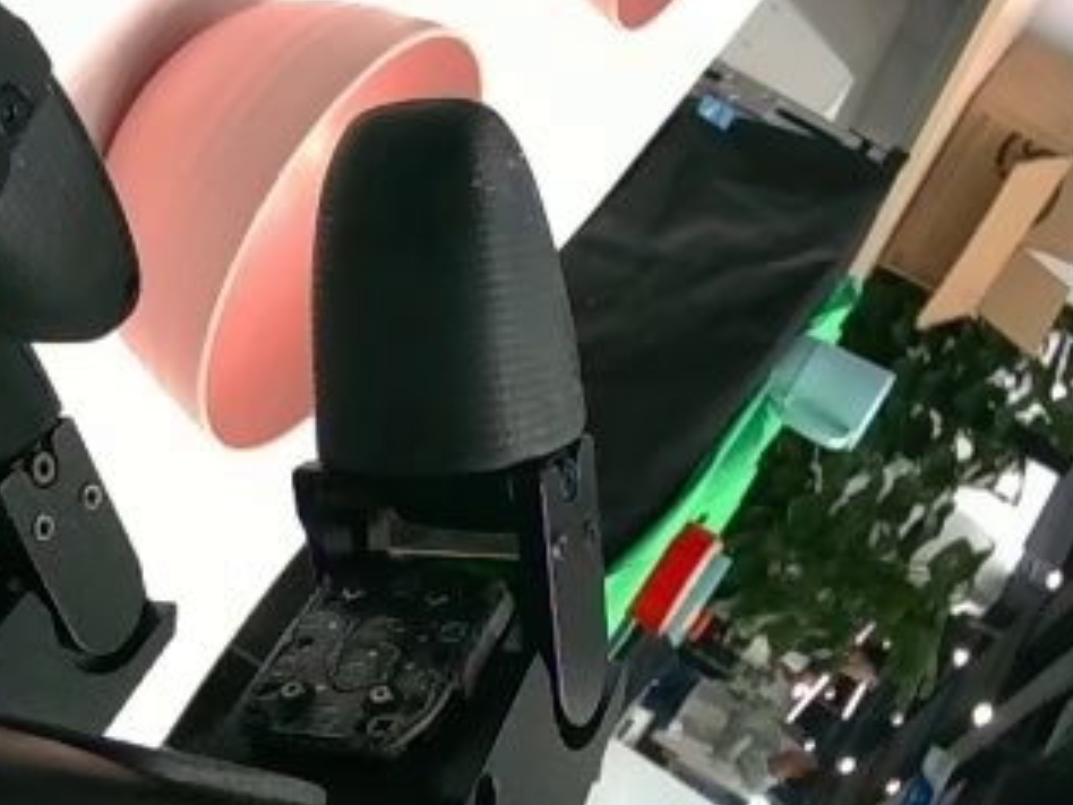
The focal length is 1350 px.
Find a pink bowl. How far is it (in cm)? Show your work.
Position in the image: (225, 140)
Edge pixels: (156, 380), (353, 7)
Size in the image = sqrt((353 - 156)^2 + (380 - 7)^2) = 422 px
Physical size: about 10.4 cm
Depth = focal length * physical size / size in the image = 1350 * 10.4 / 422 = 33.3 cm
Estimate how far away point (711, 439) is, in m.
1.149
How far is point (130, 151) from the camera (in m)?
0.327
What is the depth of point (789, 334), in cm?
117.0
